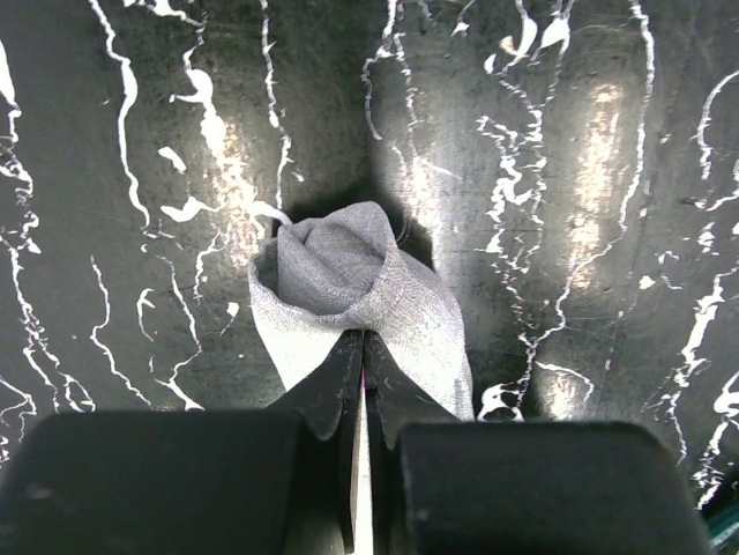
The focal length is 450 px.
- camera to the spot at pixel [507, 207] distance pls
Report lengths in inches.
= 7.3
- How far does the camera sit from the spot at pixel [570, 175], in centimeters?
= 18.1
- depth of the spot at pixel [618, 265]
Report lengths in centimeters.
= 20.1
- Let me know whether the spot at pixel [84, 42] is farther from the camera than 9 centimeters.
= yes
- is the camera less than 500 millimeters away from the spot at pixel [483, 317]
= yes
